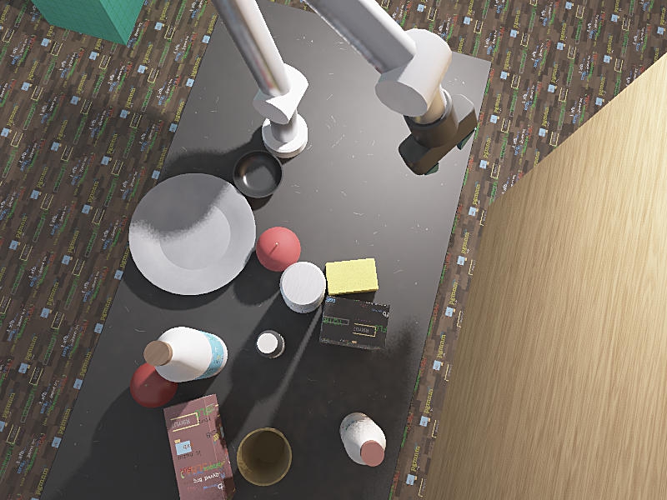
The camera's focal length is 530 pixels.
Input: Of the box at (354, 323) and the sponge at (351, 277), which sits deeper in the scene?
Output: sponge
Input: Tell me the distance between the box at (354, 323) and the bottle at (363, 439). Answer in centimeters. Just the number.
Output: 16.3
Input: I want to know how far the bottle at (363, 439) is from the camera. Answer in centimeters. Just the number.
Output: 72.3
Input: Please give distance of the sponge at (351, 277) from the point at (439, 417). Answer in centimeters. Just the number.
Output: 96.8
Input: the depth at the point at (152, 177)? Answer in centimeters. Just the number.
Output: 183.2
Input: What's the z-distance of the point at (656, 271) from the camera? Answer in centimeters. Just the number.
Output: 77.9
